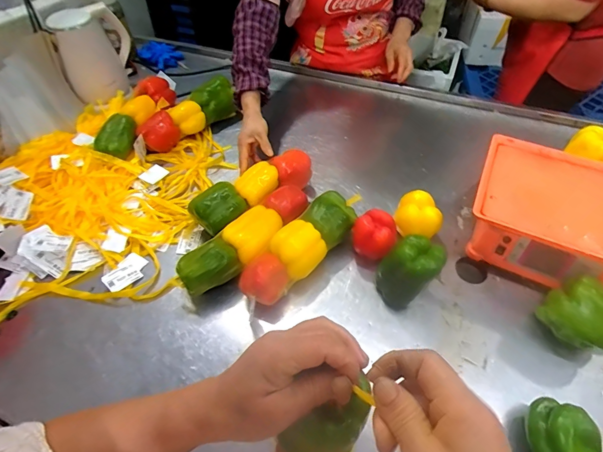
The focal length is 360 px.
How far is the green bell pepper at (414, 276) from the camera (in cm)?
60.8
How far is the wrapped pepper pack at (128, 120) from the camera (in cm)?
90.5
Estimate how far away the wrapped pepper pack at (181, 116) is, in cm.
92.5
